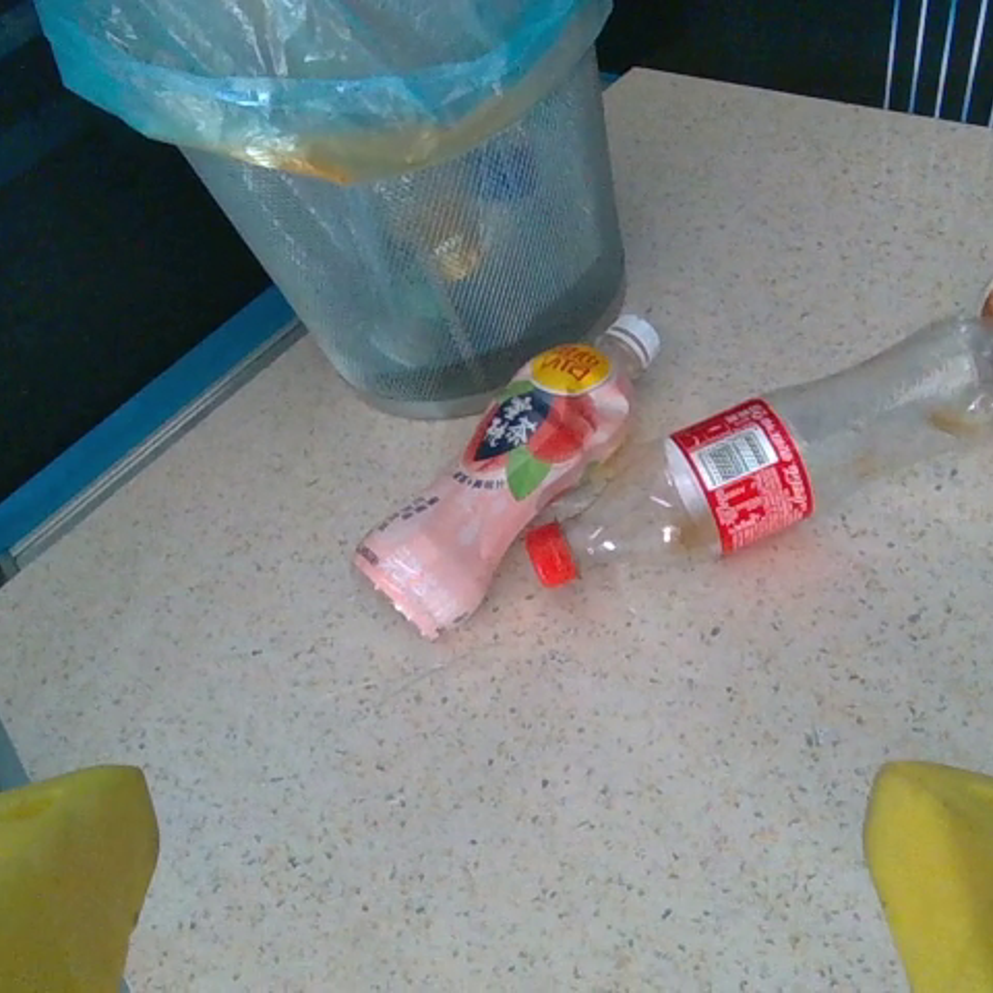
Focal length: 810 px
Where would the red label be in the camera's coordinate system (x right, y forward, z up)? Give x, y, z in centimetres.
(11.0, 35.9, 2.3)

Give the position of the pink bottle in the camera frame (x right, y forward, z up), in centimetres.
(3.2, 40.4, 4.3)

